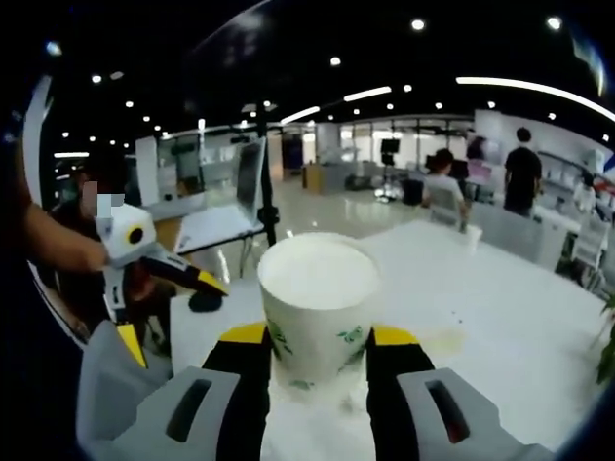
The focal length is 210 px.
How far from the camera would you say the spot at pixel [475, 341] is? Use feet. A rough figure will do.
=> 1 foot.
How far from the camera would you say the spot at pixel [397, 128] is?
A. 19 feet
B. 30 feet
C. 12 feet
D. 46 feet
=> A
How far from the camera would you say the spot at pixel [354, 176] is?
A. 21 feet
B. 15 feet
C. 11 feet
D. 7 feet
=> A
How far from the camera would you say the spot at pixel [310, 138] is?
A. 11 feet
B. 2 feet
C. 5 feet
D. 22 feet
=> D
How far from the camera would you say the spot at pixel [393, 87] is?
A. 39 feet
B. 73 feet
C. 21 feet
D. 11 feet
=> D
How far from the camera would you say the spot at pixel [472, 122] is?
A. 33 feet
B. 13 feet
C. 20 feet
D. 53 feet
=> B
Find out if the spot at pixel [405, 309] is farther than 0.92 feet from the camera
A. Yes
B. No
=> A
